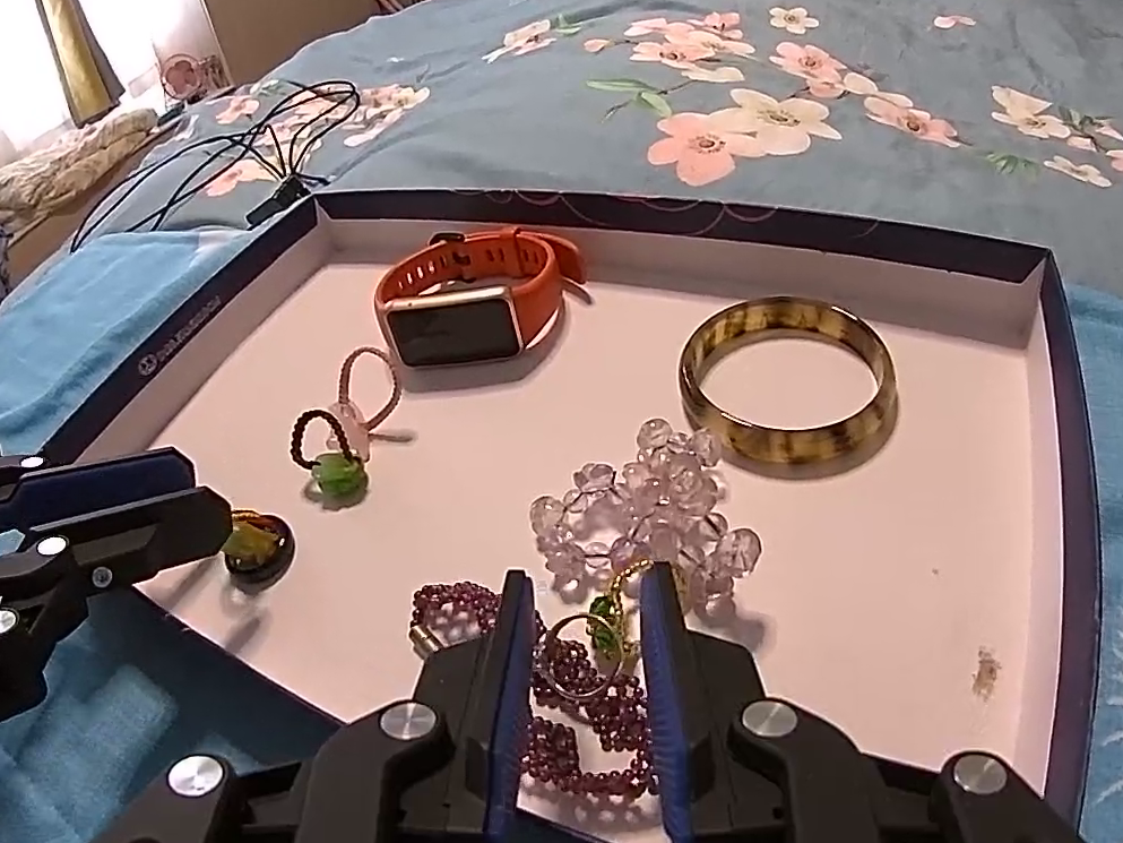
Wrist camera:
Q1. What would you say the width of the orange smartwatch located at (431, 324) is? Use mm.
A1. The orange smartwatch located at (431, 324): about 63 millimetres.

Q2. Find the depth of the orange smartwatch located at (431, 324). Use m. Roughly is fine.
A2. It's about 0.22 metres away.

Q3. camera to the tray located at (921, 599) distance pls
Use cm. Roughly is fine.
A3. The depth is 14 centimetres.

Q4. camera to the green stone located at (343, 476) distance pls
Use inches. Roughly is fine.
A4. Estimated at 8 inches.

